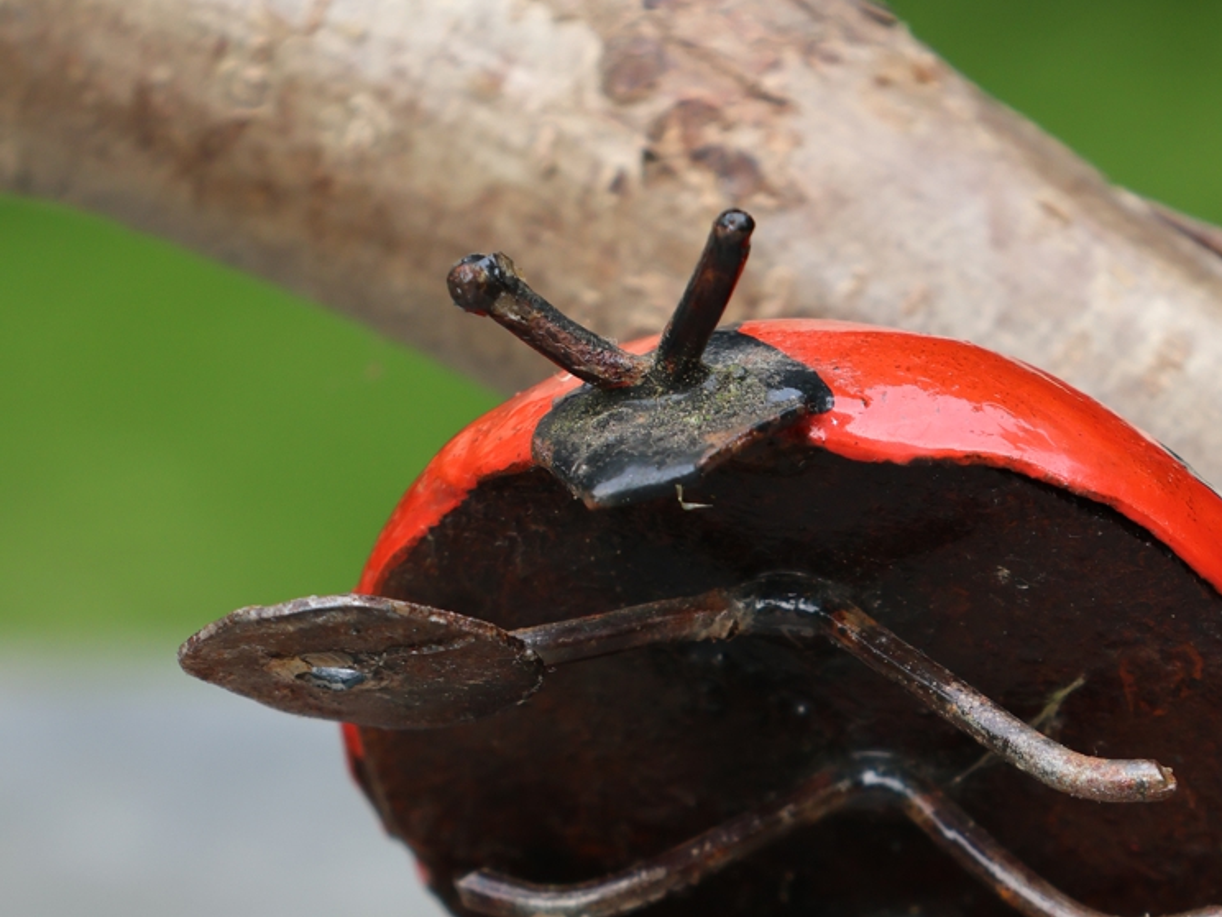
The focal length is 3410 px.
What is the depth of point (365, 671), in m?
0.249
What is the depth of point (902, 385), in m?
0.246
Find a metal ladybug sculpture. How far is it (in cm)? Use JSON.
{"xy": [830, 715], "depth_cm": 27.1}
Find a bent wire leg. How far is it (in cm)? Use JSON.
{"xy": [803, 817], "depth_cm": 27.2}
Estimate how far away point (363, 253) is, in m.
0.352
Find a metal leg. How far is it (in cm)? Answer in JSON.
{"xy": [511, 664], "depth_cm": 24.9}
